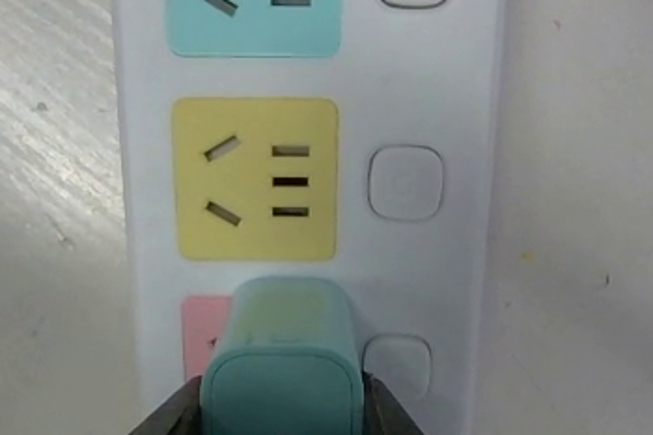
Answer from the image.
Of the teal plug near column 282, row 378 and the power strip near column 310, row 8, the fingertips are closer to the teal plug.
